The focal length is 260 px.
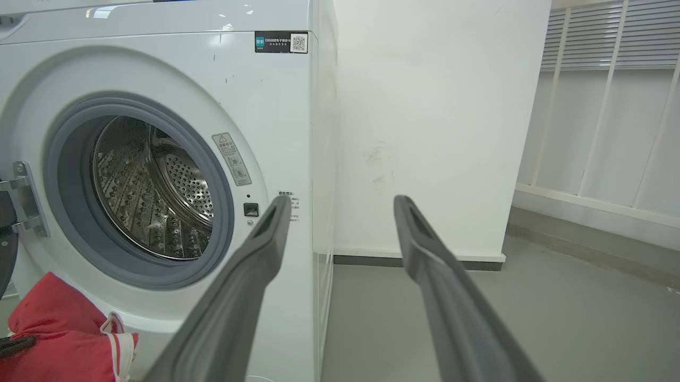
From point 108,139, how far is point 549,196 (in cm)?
187.1

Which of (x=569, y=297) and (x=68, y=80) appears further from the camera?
(x=569, y=297)

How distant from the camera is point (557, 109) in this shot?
1.313 meters

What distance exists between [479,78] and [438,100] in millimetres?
153

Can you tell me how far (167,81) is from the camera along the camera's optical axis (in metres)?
0.360

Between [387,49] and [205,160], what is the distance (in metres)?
0.762

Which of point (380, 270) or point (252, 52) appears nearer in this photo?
point (252, 52)

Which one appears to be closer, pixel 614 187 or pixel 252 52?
pixel 252 52

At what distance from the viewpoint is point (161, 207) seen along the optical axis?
80.4cm

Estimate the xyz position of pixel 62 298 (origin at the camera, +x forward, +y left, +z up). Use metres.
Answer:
(0.275, 0.307, -0.123)

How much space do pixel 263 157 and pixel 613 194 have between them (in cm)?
170.1

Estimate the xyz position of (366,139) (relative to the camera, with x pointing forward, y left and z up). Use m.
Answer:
(0.988, -0.109, 0.187)

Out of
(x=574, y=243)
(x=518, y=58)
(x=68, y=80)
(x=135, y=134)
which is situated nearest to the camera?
(x=68, y=80)

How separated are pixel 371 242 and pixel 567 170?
44.61 inches

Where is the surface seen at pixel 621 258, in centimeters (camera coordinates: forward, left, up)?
(106.9, -123.8, -30.6)

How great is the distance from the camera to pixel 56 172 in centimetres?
42.4

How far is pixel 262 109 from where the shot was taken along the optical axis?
349 mm

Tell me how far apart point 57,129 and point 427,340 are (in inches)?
37.79

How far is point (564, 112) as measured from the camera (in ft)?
4.243

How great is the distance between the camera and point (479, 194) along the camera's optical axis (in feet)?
3.313

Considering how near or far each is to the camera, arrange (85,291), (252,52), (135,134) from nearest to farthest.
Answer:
1. (252,52)
2. (85,291)
3. (135,134)

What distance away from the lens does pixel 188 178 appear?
33.41 inches

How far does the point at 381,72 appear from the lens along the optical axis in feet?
3.013
